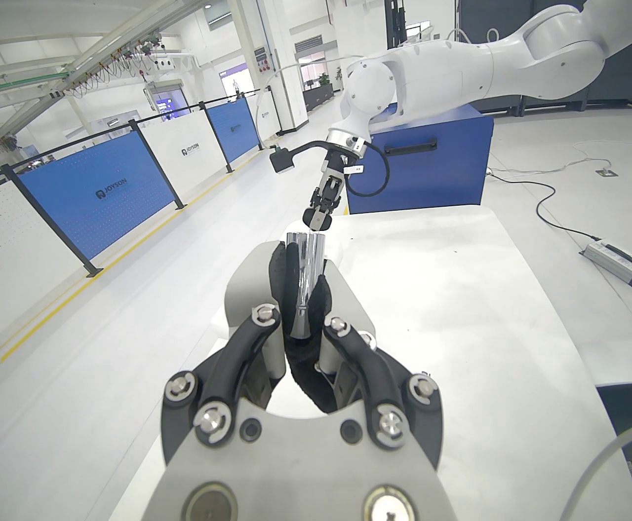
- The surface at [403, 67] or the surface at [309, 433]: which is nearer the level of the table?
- The surface at [309, 433].
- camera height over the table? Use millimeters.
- 359 millimetres.
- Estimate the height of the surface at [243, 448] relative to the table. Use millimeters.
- 295 millimetres.
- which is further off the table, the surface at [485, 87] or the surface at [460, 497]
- The surface at [485, 87].
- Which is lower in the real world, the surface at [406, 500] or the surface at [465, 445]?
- The surface at [465, 445].
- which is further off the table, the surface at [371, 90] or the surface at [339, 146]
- The surface at [371, 90].
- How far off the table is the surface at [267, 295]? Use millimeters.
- 293 millimetres.
